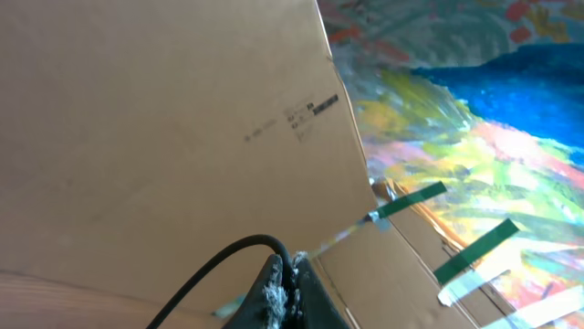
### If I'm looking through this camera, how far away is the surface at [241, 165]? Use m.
0.663 meters

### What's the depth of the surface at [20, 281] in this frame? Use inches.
22.4 inches

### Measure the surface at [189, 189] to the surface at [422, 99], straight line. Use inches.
46.1 inches

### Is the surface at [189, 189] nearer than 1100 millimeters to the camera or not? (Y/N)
Y

